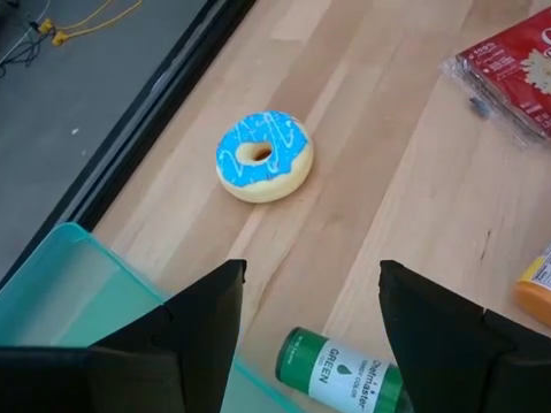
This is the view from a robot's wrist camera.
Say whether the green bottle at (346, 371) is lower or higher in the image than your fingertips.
The green bottle at (346, 371) is lower in the image.
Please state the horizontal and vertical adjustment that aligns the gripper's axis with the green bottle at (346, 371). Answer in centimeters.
You'd move 2.8 cm to the right and 9.5 cm down.
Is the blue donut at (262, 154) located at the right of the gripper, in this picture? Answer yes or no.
No
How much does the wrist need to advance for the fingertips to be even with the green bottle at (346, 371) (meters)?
That'd be 0.063 m.
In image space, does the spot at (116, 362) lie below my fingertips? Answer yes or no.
Yes.
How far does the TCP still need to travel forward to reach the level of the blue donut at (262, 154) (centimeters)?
Close to 21.6 cm.
